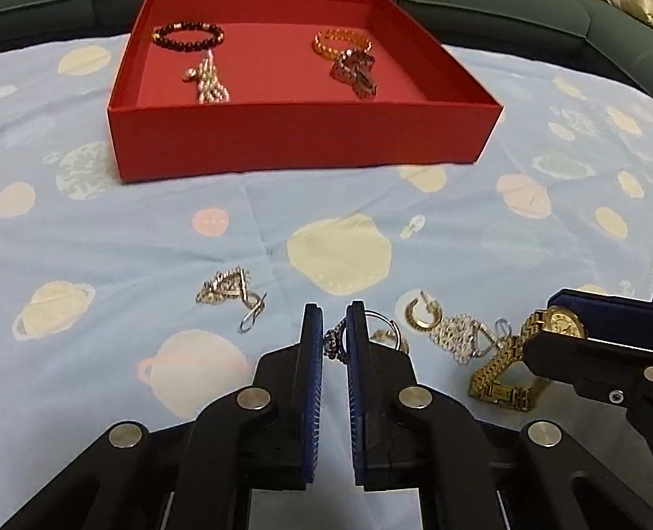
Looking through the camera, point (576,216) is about 265 millimeters away.
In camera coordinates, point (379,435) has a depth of 75 millimeters.
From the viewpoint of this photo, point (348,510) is 137 millimeters away.
